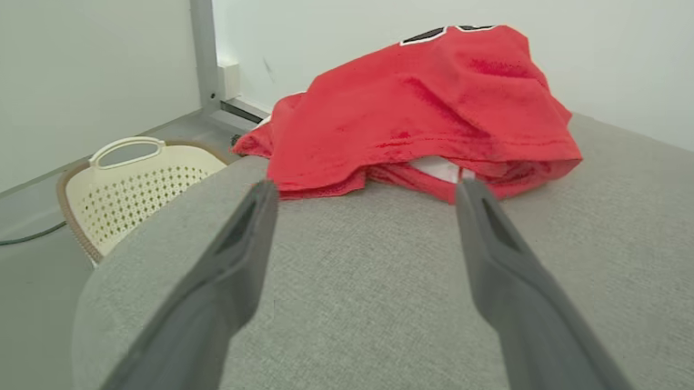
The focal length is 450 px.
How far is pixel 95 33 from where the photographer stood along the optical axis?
76.6cm

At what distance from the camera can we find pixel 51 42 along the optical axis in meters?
0.716

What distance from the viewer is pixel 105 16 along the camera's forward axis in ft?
2.514

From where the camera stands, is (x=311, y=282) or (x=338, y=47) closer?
(x=311, y=282)

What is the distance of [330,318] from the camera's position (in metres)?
0.260

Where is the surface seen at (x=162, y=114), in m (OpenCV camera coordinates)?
(-0.398, -0.176, 0.961)

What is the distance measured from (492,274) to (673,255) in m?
0.285

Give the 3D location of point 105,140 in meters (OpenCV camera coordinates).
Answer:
(-0.476, -0.108, 0.877)

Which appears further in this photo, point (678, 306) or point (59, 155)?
point (59, 155)

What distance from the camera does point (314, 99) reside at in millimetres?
382

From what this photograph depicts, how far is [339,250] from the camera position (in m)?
0.295

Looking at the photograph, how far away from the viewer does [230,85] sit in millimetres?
1056

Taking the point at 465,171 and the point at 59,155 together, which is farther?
the point at 59,155

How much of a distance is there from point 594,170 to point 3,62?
0.822 metres

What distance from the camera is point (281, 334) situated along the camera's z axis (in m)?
0.256

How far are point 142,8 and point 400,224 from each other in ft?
2.448

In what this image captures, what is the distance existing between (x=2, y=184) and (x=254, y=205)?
85.9 cm

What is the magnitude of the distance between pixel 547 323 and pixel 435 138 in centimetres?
25.0

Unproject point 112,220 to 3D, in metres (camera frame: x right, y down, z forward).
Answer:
(-0.417, 0.046, 0.797)

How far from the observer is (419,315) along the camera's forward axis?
258mm

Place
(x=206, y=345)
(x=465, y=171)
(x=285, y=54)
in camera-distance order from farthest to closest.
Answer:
(x=285, y=54)
(x=465, y=171)
(x=206, y=345)

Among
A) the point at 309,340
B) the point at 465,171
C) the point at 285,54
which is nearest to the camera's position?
the point at 309,340

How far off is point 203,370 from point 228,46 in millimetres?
1070
